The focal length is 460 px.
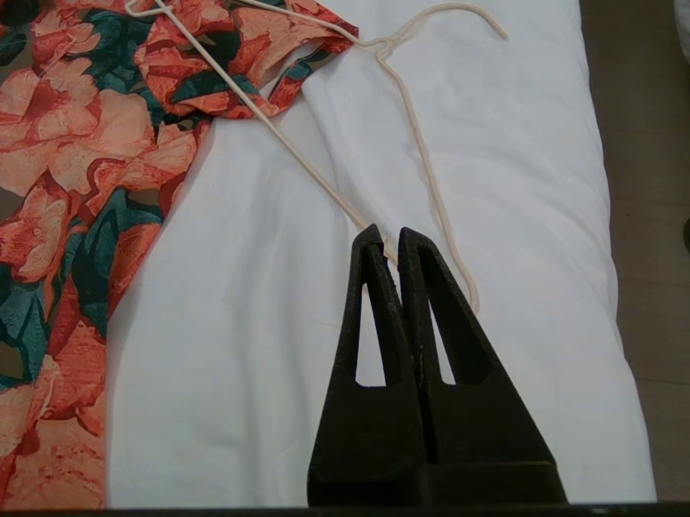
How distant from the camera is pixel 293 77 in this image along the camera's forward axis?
34.4 centimetres

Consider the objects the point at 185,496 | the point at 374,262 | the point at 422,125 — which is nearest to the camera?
the point at 374,262

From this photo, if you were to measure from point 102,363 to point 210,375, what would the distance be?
57 millimetres

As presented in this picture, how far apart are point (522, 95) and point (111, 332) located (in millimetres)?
326

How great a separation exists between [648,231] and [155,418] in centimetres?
108.9

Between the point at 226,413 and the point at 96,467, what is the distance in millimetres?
68

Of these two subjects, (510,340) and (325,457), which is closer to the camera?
(325,457)

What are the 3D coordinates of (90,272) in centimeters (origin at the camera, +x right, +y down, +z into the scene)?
(-14.4, 0.8, 26.6)

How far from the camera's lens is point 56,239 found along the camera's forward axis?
296 mm

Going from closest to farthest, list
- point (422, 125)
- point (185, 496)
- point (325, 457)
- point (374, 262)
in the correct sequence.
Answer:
point (325, 457)
point (374, 262)
point (185, 496)
point (422, 125)

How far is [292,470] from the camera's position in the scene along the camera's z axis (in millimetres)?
237

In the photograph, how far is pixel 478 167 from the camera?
31.8cm

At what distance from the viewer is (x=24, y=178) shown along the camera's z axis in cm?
32.0

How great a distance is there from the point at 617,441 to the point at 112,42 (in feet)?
1.463

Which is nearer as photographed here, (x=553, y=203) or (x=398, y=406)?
(x=398, y=406)

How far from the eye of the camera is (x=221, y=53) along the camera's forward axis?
0.364m

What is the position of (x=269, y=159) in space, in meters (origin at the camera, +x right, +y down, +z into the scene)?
(-0.053, -0.070, 0.328)

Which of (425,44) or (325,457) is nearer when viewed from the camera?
(325,457)

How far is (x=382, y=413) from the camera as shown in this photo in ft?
0.248

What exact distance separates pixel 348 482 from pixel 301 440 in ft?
0.624

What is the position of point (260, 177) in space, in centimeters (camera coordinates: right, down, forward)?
(-5.8, -5.5, 32.2)

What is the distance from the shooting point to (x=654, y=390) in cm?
88.3

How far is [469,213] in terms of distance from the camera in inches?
11.89
